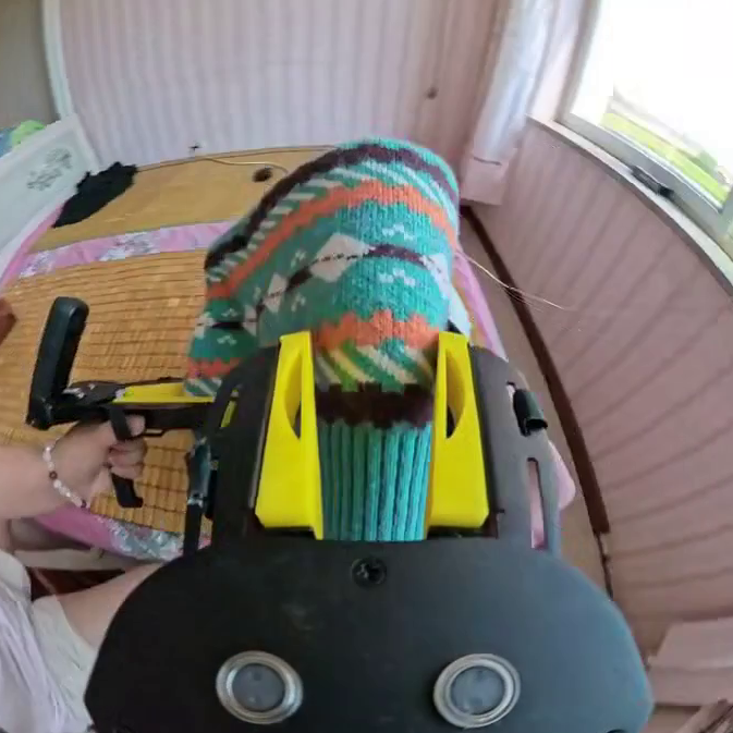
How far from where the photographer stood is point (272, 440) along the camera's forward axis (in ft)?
0.25

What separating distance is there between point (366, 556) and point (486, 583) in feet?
0.07

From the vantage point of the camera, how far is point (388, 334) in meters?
0.11

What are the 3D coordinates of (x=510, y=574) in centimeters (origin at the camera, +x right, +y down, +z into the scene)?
(2.6, 3.9, 4.6)

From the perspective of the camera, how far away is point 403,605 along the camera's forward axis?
43mm

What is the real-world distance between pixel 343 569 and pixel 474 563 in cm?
2.4

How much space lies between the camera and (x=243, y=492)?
0.07 meters

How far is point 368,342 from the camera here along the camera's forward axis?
0.11 metres

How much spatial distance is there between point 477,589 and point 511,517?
2.1cm

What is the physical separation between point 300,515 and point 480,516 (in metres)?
0.04

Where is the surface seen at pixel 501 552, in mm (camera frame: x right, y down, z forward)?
(25, 36, 49)

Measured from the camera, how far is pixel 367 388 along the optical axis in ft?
0.36

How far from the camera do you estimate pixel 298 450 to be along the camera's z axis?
0.07m

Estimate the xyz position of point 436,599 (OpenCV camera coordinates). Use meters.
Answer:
(0.012, 0.041, 0.044)

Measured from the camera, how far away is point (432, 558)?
1.96 inches

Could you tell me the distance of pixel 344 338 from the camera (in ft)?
0.38
